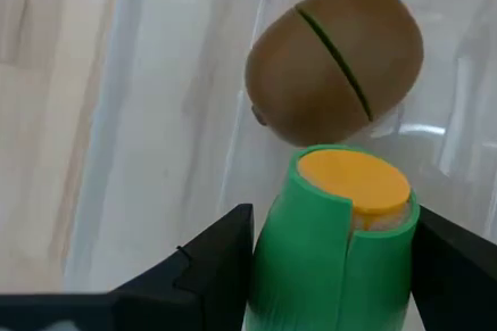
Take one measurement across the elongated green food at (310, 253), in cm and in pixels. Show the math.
Physical size ≈ 3.6 cm
Edges: (256, 246), (410, 267)
Size in the image = sqrt((410 - 256)^2 + (267 - 246)^2) = 155 px
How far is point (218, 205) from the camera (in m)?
0.179
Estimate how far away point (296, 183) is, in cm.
7.9
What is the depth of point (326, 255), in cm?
7.5
